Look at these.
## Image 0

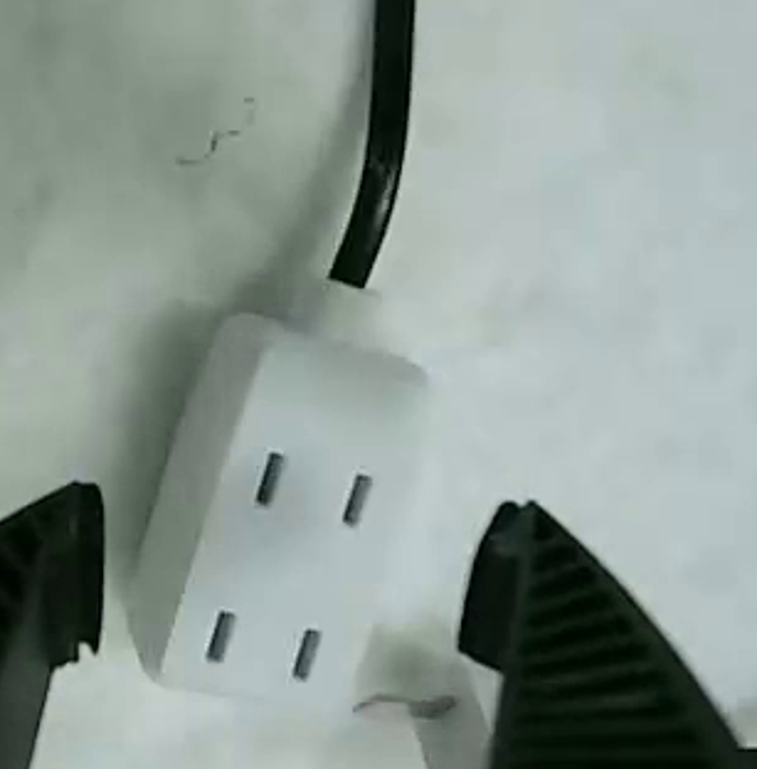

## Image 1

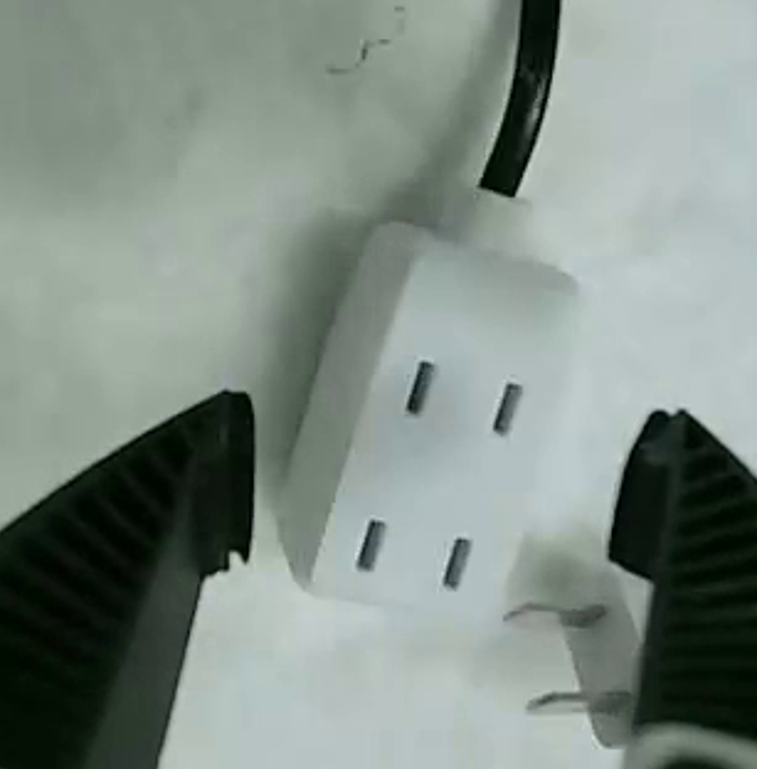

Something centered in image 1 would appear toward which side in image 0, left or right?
left

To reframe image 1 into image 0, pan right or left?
right

